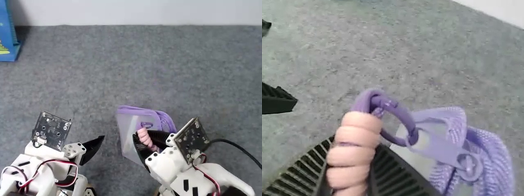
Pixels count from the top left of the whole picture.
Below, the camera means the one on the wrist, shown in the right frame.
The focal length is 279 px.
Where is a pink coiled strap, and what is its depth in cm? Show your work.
Pixel: (351, 156)
Edges: (327, 171), (368, 175)
Span in pixels = √((368 - 327)² + (175 - 171)²) = 41 px
Actual span ≈ 1.5 cm
Distance = focal length · actual span / span in pixels = 279 · 1.5 / 41 = 10.2 cm
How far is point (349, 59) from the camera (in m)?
0.46
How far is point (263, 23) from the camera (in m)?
0.21
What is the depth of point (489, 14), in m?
0.56
